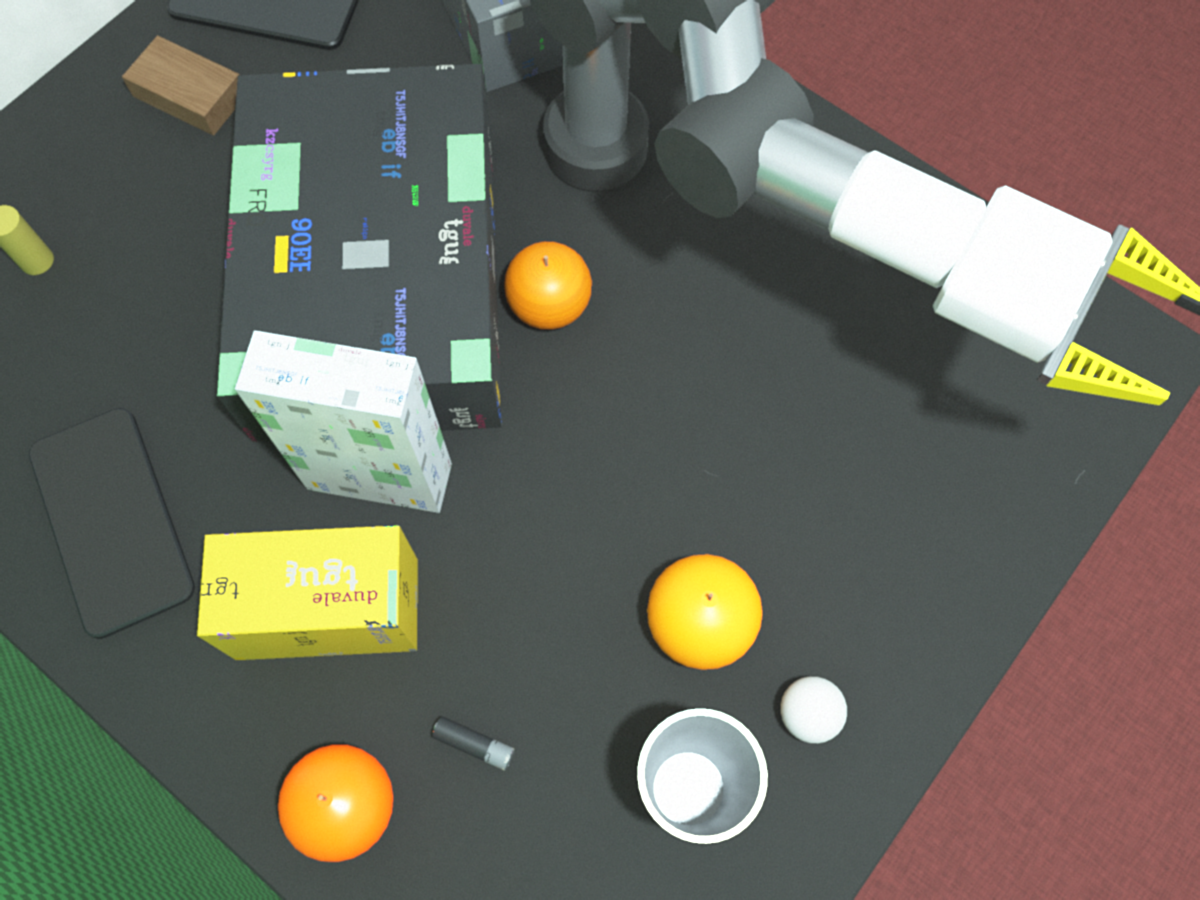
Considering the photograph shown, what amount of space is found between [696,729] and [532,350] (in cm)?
29.9

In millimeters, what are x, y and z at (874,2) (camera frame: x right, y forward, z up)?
(473, 1931, 770)

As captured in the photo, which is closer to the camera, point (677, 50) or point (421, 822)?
point (677, 50)

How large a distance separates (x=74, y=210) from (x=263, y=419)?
12.75 inches

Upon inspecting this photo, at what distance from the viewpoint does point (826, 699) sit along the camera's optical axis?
26.50 inches

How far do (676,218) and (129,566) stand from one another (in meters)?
0.46

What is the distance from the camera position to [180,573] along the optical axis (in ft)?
2.40

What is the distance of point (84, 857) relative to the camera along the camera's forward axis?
2.727 feet

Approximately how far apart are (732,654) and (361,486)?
261mm

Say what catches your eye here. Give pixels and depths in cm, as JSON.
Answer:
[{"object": "ball", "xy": [813, 710], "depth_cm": 67.1}, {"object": "cup", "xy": [702, 776], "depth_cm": 69.1}]

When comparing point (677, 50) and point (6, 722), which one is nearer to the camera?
point (677, 50)

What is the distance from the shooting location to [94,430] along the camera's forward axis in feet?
2.52

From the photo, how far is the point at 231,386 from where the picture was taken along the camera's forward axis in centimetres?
70.1

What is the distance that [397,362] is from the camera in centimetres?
61.1

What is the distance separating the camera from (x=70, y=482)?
753 millimetres

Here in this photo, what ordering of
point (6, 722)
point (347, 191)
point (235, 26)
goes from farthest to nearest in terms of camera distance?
point (6, 722)
point (235, 26)
point (347, 191)

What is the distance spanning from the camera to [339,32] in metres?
0.89

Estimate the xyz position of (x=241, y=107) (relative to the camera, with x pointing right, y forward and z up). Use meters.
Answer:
(-0.249, 0.778, 0.238)
